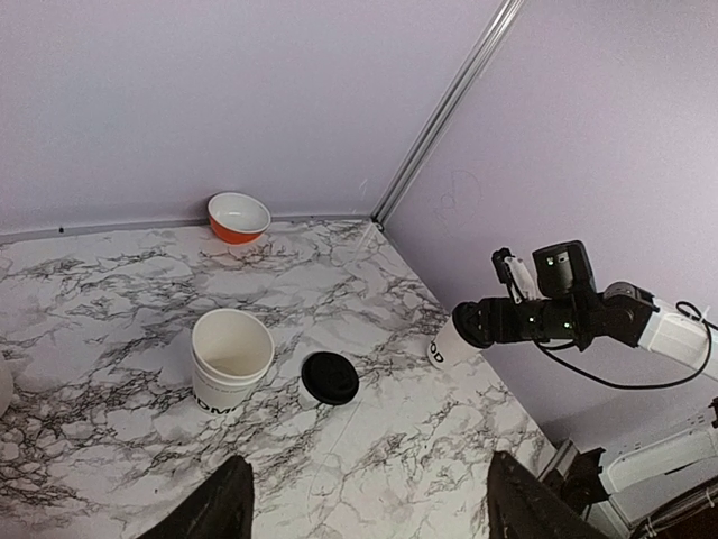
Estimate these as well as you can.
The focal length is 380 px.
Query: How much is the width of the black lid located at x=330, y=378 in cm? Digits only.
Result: 8.2
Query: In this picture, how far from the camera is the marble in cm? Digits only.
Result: 33.2
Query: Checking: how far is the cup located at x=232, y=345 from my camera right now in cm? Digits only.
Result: 40.8
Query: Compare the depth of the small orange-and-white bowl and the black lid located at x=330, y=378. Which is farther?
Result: small orange-and-white bowl
